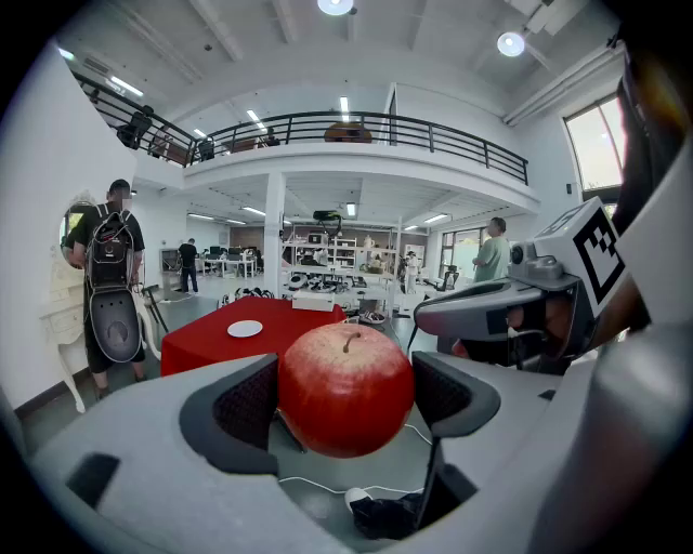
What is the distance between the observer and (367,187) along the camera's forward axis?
11.609ft

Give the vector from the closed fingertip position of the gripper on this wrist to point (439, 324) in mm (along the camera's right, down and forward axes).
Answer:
(70, -12, 15)

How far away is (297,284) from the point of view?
291.3 centimetres

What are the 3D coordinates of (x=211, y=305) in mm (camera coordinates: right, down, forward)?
(-2642, 599, 2628)

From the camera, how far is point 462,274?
5.497 metres

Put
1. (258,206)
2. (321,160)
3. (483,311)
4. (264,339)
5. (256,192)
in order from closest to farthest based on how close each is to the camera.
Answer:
(483,311) → (264,339) → (321,160) → (256,192) → (258,206)

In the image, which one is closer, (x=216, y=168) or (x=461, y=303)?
(x=461, y=303)

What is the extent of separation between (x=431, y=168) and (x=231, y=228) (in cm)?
756.8

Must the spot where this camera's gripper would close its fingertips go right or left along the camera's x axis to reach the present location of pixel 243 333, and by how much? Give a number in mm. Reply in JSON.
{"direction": "left", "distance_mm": 457}

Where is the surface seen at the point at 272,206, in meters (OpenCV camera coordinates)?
(-1.243, -1.147, 2.459)

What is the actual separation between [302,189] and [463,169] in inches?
143.23

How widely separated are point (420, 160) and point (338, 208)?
145.13 inches

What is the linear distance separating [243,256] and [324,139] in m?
5.224

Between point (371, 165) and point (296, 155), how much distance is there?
124.8cm

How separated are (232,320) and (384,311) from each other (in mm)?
2878

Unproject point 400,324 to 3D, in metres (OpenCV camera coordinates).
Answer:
(0.881, 0.820, 2.594)

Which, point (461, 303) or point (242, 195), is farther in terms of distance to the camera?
point (242, 195)

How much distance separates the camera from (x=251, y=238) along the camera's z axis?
20.320 feet

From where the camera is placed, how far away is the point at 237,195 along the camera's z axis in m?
3.954

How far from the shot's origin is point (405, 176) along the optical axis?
2.317 m

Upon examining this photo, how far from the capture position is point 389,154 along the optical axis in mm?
2172

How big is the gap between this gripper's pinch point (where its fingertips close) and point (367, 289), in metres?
3.099

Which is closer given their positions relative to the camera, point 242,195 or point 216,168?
point 216,168

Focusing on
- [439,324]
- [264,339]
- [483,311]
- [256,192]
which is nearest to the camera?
[483,311]

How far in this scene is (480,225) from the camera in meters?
4.504

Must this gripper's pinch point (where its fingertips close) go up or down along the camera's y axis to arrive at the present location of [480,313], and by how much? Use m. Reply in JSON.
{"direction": "up", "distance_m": 0.026}

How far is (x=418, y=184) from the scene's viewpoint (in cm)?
252.0
